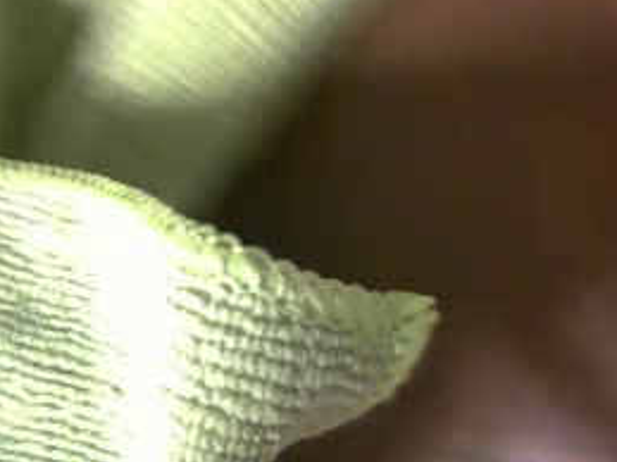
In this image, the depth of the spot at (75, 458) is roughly 129 mm.
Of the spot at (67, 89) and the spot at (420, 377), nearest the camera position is the spot at (420, 377).
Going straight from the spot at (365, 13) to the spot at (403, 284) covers 47 mm.
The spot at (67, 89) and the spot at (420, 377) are 91 mm apart.
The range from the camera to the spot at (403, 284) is 133 mm.
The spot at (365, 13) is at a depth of 137 mm.
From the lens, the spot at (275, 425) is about 82 mm away.
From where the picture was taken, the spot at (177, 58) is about 144 mm away.
